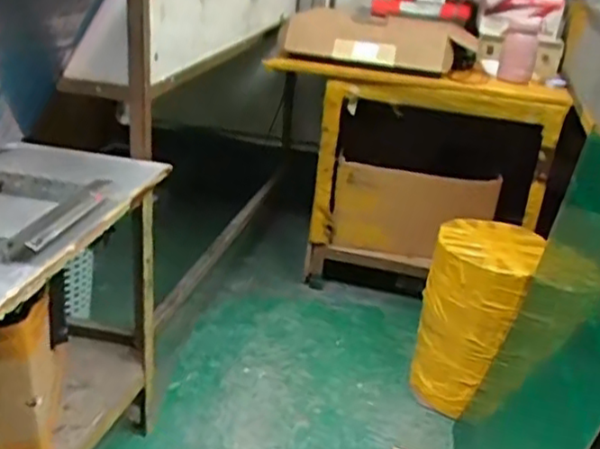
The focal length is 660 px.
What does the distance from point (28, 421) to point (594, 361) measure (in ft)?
3.155

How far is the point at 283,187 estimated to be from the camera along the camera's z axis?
1.876m

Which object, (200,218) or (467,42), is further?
(200,218)

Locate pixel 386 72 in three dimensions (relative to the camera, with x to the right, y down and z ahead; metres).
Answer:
(0.186, -0.329, 1.429)

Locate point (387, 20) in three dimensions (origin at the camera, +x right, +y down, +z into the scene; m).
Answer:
(0.192, -0.446, 1.443)

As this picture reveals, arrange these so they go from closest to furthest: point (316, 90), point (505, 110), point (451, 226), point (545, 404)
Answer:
point (545, 404), point (451, 226), point (316, 90), point (505, 110)

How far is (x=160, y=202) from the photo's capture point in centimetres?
211.5

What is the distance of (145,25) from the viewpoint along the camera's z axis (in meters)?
0.914

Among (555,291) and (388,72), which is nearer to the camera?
(555,291)

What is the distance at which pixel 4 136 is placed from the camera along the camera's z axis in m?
0.943

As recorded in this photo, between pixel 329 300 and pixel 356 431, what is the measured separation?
466 millimetres

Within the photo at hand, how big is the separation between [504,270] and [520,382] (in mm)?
227

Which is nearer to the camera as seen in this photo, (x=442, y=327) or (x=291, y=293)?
(x=442, y=327)

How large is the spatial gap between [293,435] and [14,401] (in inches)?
21.76

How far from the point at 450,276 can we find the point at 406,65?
53.2 cm

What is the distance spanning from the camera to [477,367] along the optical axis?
1278mm

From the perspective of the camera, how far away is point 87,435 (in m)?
0.971

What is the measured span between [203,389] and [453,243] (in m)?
0.570

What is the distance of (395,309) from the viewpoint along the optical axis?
5.573 feet

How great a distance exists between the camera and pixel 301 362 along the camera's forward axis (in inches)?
56.43

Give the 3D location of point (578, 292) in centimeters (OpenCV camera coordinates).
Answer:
(51.5, 12.7, 122.0)

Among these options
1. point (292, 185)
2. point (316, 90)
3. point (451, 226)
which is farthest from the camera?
point (292, 185)

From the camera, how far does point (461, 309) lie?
48.60 inches
